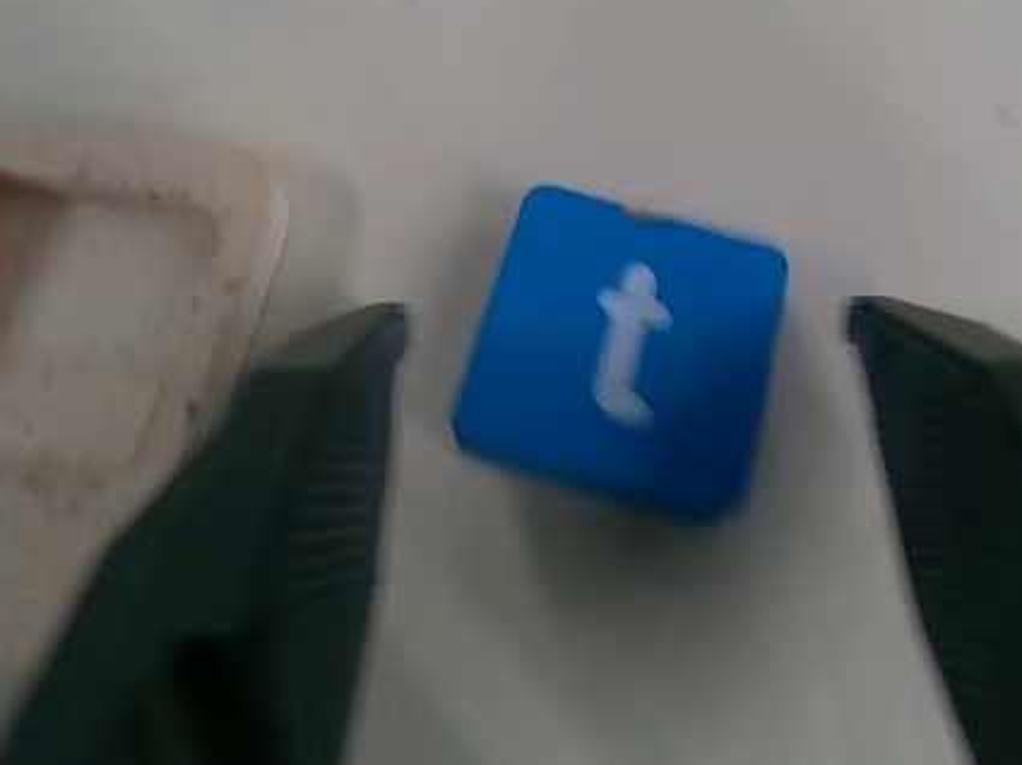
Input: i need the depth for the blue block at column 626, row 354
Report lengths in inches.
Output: The blue block at column 626, row 354 lies at roughly 3.9 inches from the camera.
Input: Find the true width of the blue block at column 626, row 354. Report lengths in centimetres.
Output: Width-wise, the blue block at column 626, row 354 comes in at 3.1 centimetres.
